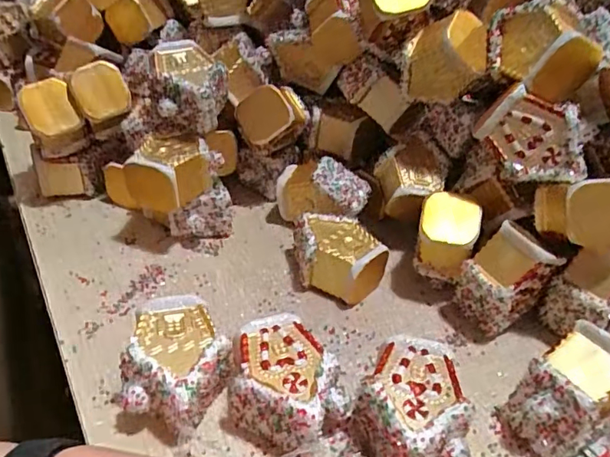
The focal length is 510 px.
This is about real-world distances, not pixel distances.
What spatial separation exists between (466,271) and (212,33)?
37.0 cm

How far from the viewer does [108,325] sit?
38.2cm

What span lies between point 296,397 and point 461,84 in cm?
29.4

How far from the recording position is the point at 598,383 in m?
0.307

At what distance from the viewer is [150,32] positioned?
590 mm

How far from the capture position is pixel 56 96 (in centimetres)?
45.3

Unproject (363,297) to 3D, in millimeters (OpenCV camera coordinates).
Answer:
(48, 57, 421)

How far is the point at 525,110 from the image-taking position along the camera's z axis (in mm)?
374

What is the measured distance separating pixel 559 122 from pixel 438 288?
166mm

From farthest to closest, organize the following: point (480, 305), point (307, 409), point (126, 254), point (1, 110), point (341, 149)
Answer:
point (1, 110) → point (341, 149) → point (126, 254) → point (480, 305) → point (307, 409)

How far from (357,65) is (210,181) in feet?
0.618

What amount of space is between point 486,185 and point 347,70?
0.613 feet

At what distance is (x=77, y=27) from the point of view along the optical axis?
0.574m

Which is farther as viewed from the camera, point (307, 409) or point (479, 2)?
point (479, 2)

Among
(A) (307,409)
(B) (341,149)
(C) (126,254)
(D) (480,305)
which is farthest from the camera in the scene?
(B) (341,149)

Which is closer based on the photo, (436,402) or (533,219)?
(436,402)

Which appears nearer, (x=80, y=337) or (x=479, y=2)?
(x=80, y=337)

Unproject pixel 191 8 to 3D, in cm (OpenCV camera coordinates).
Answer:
(-13.1, -25.5, 58.5)

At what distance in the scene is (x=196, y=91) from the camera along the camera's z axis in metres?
0.424

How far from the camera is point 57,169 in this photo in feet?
1.632

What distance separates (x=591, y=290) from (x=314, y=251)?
0.692 ft

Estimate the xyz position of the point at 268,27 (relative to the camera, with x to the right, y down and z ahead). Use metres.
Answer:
(-0.041, -0.222, 0.559)

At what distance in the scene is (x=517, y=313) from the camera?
1.324 ft
